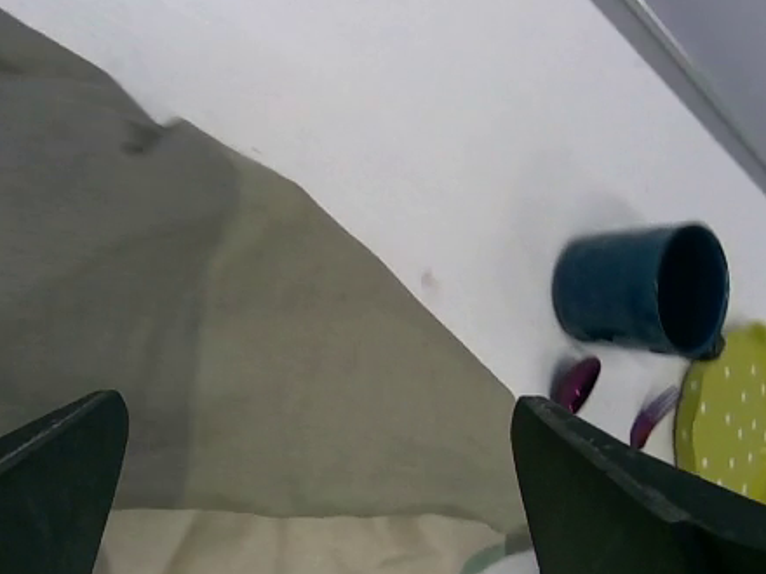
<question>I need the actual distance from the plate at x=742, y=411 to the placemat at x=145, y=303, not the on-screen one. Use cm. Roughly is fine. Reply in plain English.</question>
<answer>roughly 57 cm</answer>
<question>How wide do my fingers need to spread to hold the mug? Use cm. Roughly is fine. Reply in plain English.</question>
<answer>About 8 cm, judging by the image.</answer>
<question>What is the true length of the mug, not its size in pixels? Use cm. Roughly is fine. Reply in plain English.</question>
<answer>Probably 12 cm.</answer>
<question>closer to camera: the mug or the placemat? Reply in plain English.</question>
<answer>It's the placemat.</answer>
